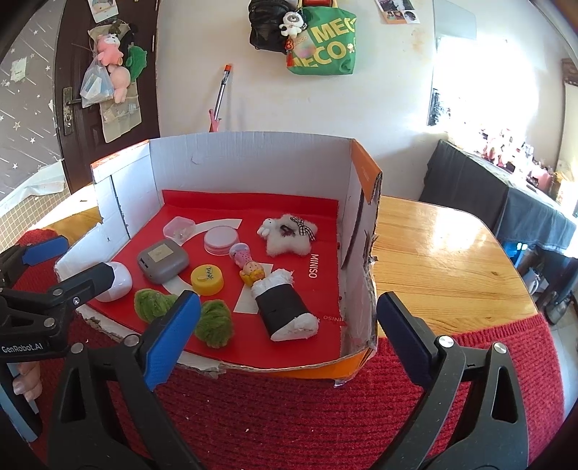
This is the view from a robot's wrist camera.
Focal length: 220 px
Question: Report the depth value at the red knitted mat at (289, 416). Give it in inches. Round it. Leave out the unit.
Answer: 4

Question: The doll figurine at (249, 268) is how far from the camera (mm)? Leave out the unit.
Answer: 194

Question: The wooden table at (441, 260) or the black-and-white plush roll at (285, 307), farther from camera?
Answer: wooden table

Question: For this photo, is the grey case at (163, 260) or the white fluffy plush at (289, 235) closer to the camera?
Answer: grey case

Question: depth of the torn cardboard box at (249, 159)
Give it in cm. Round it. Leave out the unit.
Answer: 25

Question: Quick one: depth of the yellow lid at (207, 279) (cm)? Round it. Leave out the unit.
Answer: 18

